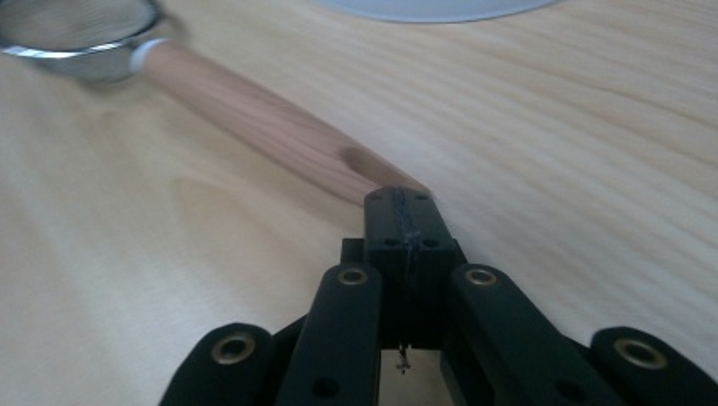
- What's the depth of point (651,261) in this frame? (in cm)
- 10.0 centimetres
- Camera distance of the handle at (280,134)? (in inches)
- 4.7 inches
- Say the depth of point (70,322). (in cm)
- 11.5 centimetres
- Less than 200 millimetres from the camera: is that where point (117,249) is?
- yes
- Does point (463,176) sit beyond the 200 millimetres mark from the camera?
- no
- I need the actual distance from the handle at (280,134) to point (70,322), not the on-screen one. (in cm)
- 8.9 centimetres
